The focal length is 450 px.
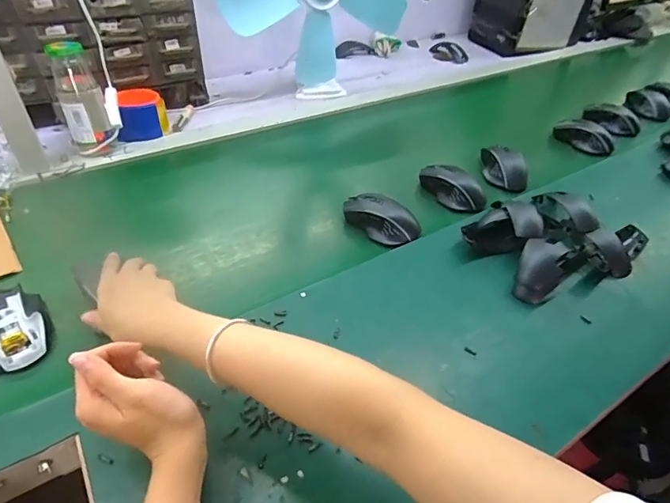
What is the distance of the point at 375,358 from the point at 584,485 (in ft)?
0.86

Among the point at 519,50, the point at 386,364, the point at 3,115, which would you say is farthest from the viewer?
the point at 519,50

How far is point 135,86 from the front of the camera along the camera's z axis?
829 millimetres

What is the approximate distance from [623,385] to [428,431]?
0.32 meters

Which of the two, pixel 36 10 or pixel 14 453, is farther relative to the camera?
pixel 36 10

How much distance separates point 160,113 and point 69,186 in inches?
7.76

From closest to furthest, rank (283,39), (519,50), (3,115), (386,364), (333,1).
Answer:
(386,364) → (3,115) → (333,1) → (283,39) → (519,50)

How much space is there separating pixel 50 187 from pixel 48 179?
13mm

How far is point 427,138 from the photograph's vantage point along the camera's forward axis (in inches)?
38.48

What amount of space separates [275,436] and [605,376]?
0.36m

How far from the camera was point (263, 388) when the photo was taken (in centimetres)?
34.7

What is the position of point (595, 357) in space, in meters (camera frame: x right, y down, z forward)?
(0.298, 0.120, 0.498)

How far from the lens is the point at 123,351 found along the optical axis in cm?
37.1

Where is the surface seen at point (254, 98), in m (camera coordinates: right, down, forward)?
(-0.168, -0.324, 0.956)

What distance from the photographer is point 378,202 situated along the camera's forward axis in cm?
63.4

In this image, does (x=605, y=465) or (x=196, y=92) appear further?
(x=196, y=92)

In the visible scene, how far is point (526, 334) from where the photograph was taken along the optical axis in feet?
1.65

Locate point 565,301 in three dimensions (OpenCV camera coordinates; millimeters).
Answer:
(287, 62, 544)

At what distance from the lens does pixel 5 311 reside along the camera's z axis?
47.8 centimetres

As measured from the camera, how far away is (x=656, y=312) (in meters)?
0.56

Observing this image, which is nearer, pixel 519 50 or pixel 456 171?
pixel 456 171

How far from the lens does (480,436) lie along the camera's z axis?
0.919ft

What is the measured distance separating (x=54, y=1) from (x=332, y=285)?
618mm
